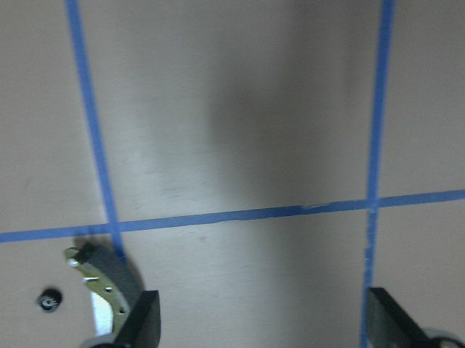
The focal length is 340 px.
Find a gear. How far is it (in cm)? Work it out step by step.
Location: (48, 299)
Endpoints: (42, 309), (58, 289)
Size in pixels = √((58 − 42)² + (309 − 289)²) = 26 px
Actual size ≈ 2.5 cm
Distance from the camera = focal length × actual size ÷ size in pixels = 340 × 2.5 ÷ 26 = 32.7 cm
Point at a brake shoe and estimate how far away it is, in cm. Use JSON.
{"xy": [102, 272], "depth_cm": 29.1}
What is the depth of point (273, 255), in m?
0.316
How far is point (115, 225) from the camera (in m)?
0.303
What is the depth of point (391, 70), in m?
0.264
